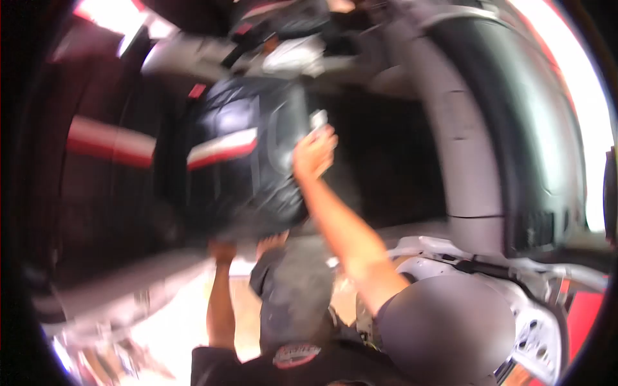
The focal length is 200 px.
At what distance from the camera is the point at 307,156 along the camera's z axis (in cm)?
47.9

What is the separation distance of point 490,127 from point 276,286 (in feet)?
1.452

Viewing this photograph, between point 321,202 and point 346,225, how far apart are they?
76 mm

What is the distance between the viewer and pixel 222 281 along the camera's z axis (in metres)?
0.501

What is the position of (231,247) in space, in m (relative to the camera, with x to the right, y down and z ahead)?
(-0.254, 0.154, 0.554)

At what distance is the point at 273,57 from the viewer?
1.756ft

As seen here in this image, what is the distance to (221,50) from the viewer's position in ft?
1.572

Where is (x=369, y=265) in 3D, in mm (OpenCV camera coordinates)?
(80, 99, 269)

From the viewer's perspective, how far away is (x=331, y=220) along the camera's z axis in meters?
0.347

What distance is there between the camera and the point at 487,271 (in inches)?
13.27

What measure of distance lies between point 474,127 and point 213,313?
68.8 cm

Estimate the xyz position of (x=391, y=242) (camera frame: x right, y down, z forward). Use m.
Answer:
(0.312, 0.184, 0.745)

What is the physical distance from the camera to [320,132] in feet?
1.601

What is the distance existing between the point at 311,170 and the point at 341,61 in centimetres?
38.1

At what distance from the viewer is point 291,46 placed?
51.9 centimetres

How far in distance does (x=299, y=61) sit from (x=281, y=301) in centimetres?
63.7

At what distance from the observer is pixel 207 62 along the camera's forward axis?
18.44 inches

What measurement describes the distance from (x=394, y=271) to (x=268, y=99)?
1.664 ft
